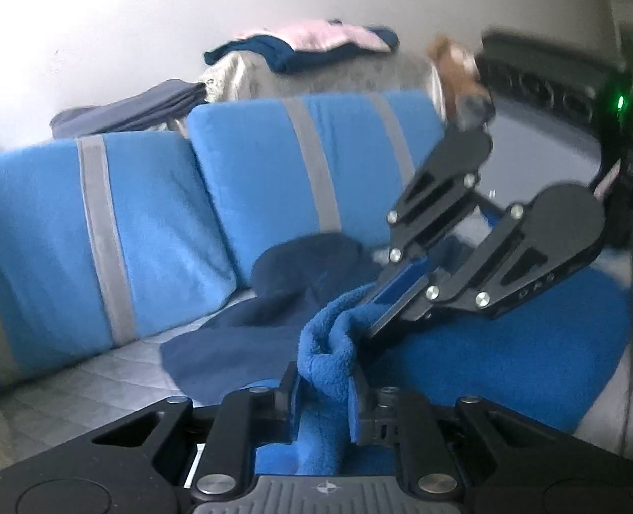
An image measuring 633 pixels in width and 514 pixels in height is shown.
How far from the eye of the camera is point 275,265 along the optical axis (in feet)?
1.663

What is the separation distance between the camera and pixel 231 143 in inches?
22.99

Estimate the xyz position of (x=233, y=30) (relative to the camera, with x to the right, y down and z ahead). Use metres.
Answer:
(-0.207, -0.561, 0.777)

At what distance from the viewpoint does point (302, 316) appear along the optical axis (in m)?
0.481

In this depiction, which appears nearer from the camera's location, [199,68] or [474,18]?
[199,68]

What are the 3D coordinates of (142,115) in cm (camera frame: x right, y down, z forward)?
(-31.0, -25.6, 57.7)

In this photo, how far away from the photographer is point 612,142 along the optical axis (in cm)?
14.0

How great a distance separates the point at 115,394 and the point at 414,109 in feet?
2.612

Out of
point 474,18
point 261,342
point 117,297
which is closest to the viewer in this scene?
point 261,342

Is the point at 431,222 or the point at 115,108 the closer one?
the point at 431,222

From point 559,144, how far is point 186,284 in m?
0.487

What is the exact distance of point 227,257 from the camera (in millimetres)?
569

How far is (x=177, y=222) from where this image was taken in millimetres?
512

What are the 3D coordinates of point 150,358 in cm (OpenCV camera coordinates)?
(-22.9, 13.6, 46.1)

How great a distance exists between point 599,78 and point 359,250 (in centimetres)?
46.3

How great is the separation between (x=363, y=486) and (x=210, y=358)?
0.314 meters

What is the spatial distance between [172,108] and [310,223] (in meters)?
0.335

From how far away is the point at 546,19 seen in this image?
4.355ft

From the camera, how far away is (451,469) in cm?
5.9

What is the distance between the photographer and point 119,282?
458 mm

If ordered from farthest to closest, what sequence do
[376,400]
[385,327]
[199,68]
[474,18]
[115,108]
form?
[474,18] → [199,68] → [115,108] → [385,327] → [376,400]

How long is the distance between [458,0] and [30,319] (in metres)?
1.516

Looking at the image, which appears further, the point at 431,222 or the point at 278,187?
the point at 278,187
